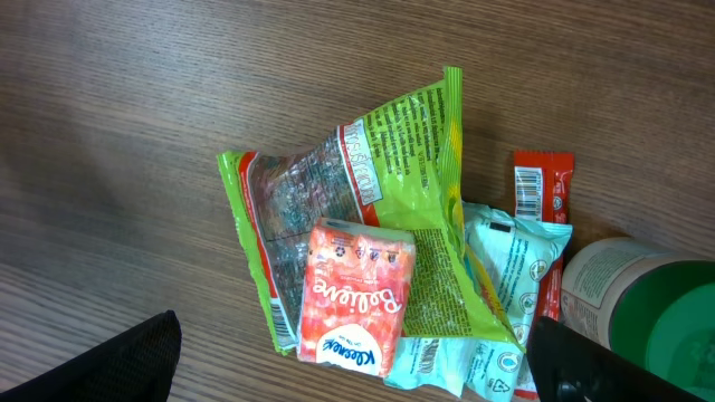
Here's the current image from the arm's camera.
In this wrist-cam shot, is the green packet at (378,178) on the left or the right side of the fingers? Right.
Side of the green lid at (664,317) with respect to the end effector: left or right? Right.
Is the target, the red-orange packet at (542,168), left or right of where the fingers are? Right.
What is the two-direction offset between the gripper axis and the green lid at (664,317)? 12.2 cm to the right and 3.0 cm down.
